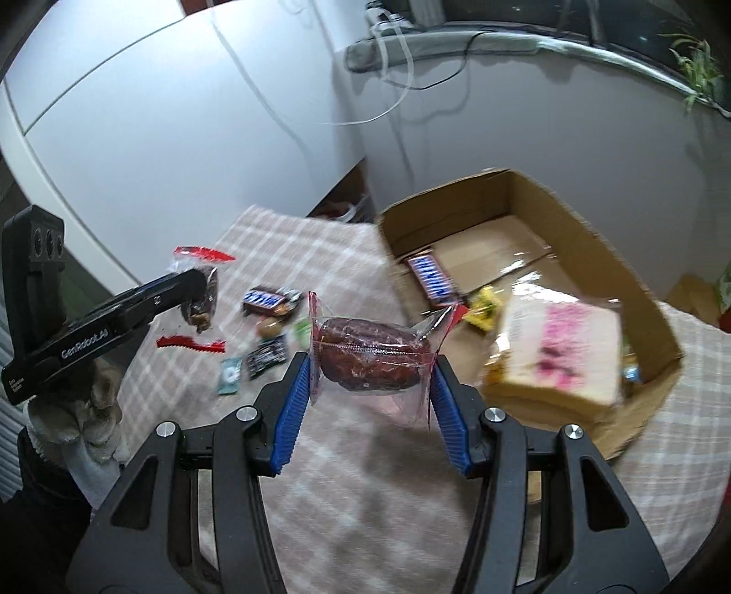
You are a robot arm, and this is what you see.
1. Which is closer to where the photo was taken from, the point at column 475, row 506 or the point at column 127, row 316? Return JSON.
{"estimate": "point at column 127, row 316"}
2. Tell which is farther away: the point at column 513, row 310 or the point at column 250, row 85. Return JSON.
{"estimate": "point at column 250, row 85"}
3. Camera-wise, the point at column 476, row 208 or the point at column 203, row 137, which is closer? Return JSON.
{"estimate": "point at column 476, row 208"}
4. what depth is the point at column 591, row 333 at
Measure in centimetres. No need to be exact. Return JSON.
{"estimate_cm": 15}
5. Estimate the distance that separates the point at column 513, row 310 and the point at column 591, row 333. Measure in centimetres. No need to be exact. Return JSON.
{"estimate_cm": 6}
